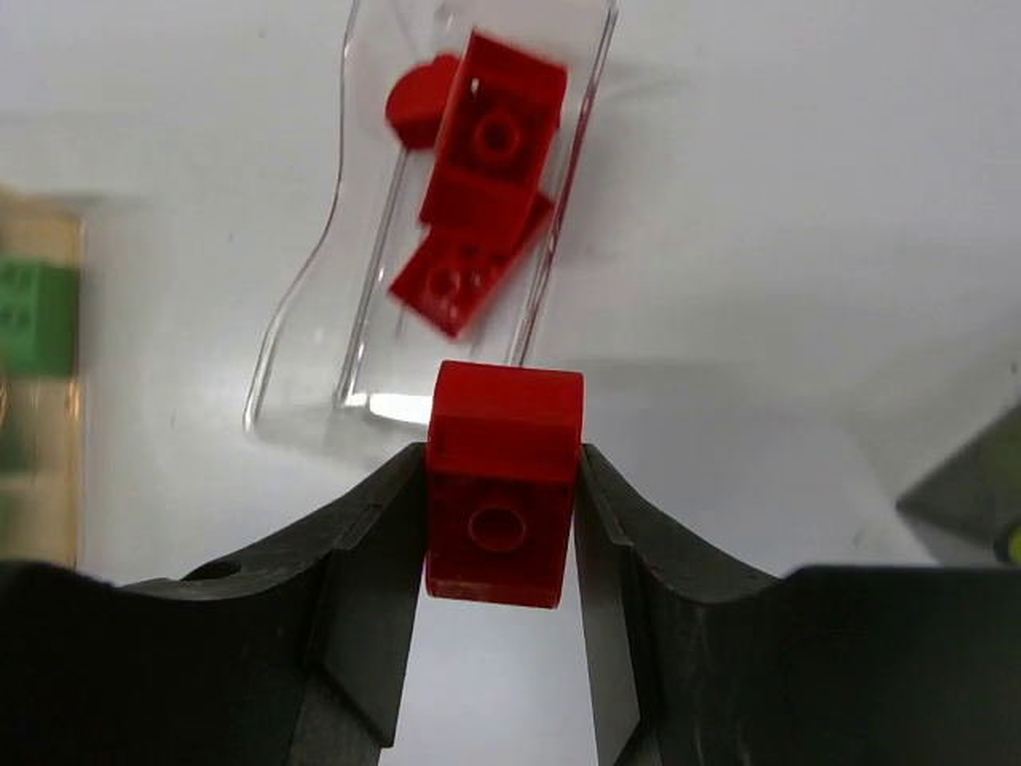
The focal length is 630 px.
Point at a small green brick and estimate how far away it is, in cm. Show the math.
Position in the image: (37, 291)
Endpoints: (39, 262), (39, 374)
Apparent span = 374 - 262 = 112 px
Physical span ≈ 4.4 cm
Distance = focal length × physical span / apparent span = 630 × 4.4 / 112 = 24.8 cm
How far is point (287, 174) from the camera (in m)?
0.258
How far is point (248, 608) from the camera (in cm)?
5.4
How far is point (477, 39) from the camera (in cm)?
18.8
